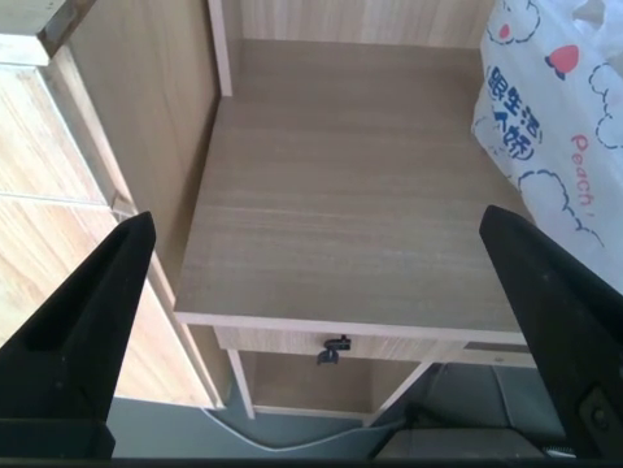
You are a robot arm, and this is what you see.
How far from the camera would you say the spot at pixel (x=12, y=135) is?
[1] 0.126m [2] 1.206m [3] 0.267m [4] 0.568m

[3]

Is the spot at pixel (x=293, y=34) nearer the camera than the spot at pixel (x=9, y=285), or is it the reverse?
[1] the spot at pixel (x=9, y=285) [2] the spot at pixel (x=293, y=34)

[1]

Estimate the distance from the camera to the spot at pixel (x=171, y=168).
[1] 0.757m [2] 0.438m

[2]

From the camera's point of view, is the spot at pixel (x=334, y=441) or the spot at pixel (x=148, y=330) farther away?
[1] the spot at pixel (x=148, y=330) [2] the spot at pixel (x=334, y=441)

[2]

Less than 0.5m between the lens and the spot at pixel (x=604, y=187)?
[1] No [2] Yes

[2]

